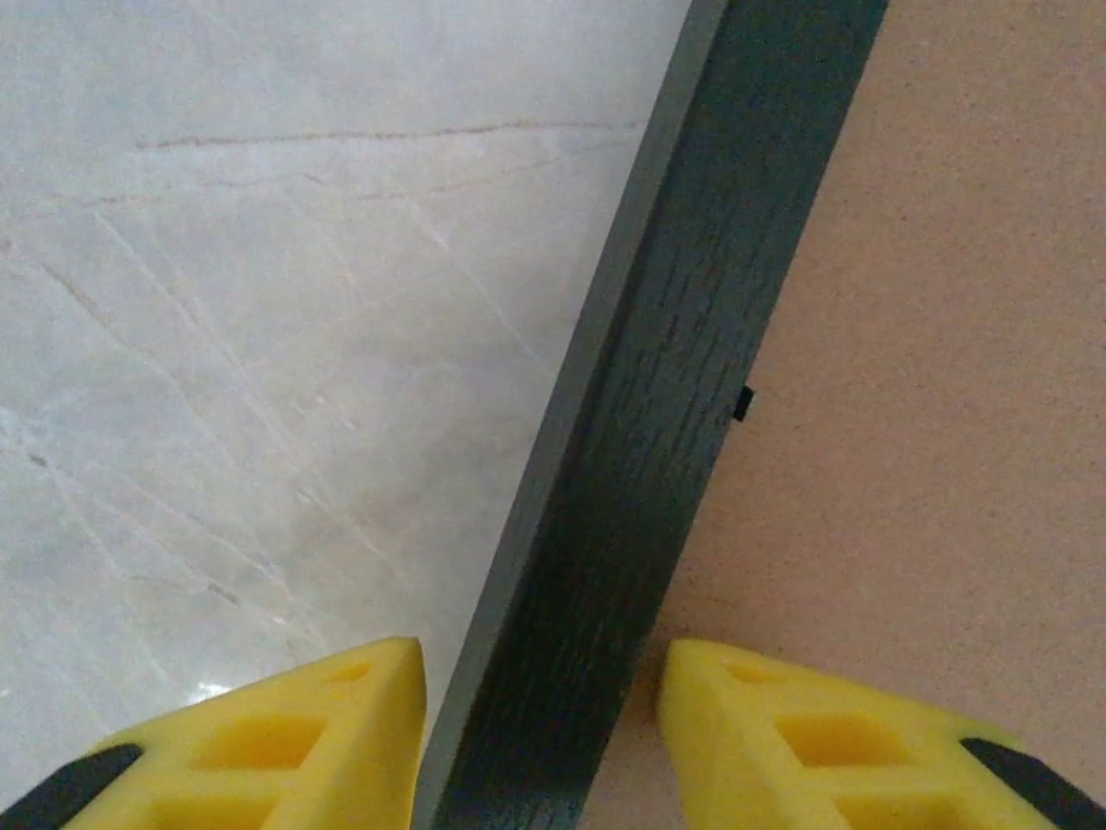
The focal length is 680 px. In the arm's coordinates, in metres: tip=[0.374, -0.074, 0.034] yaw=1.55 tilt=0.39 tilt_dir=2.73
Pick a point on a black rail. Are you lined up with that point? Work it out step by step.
Black rail: pixel (692, 346)
Spot straight below the gripper: (548, 674)
Gap right in the image ≈ 0.017 m
Gap up in the image ≈ 0.044 m
Image right, in the arm's axes = (cos(yaw), sin(yaw)) = (cos(1.55), sin(1.55)) = (0.021, 1.000)
Image up, in the arm's axes = (-sin(yaw), cos(yaw)) = (-1.000, 0.021)
Move = gap right × image right + gap up × image up = 0.017 × (0.021, 1.000) + 0.044 × (-1.000, 0.021) = (-0.044, 0.018) m
Target = tip + move = (0.374, -0.074) + (-0.044, 0.018) = (0.330, -0.056) m
Distance to move = √((-0.044)² + 0.018²) = 0.048 m
Lined up (within 0.02 m)? 0.048 ≥ 0.02, so no
